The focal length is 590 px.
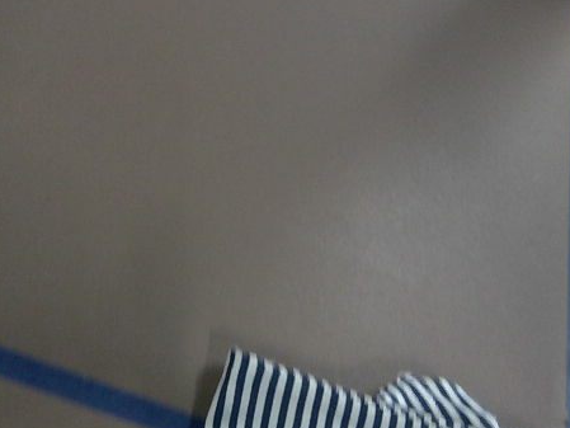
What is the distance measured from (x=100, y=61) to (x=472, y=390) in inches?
9.25

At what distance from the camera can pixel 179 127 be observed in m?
0.281

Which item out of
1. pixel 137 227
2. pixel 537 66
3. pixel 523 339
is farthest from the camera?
pixel 537 66

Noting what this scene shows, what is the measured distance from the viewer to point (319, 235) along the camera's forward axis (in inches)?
11.14

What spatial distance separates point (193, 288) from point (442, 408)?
0.398 feet

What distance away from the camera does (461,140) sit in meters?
0.338

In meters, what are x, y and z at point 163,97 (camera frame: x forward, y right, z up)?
(0.285, -0.059, 0.057)

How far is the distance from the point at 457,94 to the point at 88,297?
0.778ft

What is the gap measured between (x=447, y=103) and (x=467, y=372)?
0.499ft

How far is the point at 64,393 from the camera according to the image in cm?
22.1

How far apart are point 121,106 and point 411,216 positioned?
154 mm

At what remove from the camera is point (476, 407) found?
0.266 metres

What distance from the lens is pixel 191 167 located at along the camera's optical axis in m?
0.275

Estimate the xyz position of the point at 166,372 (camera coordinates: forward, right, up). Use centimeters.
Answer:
(23.6, -4.8, -6.4)

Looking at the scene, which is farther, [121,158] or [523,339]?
[523,339]

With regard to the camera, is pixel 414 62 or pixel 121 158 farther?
pixel 414 62

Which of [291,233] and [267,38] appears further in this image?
[267,38]

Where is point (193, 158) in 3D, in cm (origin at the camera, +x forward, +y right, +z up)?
(27.8, -4.3, 2.6)

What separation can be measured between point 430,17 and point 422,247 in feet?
0.510

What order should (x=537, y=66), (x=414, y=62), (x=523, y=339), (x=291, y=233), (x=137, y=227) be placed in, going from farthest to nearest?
(x=537, y=66), (x=414, y=62), (x=523, y=339), (x=291, y=233), (x=137, y=227)

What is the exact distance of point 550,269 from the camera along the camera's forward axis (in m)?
0.323

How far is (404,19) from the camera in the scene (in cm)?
36.0

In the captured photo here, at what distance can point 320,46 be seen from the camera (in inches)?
13.00
